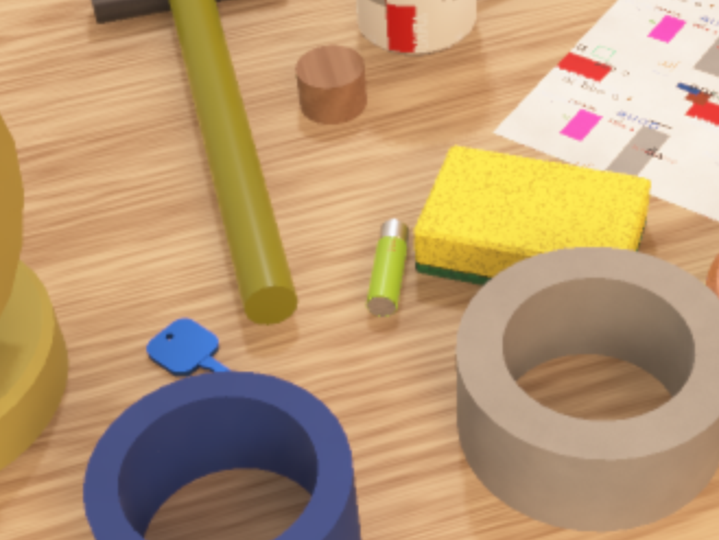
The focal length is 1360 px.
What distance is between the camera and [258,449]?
0.56 m

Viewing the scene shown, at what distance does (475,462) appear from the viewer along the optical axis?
1.815 feet

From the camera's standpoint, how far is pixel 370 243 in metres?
0.66

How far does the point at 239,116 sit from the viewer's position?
69.7 cm

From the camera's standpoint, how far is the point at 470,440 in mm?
548

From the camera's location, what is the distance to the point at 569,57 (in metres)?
0.75

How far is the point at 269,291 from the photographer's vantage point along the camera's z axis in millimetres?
611

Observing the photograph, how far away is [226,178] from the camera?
2.178 ft

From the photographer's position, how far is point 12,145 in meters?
0.56
